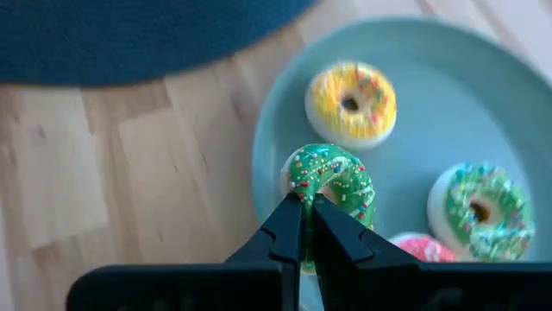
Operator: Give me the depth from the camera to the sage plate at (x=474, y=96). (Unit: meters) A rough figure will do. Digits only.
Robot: 0.18
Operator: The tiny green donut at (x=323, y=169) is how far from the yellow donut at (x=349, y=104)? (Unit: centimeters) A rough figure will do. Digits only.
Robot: 6
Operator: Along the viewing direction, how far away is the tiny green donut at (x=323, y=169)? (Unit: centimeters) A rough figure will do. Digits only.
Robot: 11
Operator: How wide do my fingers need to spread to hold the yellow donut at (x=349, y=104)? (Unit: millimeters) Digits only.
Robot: 48
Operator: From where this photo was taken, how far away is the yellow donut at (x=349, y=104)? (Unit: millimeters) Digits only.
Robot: 152
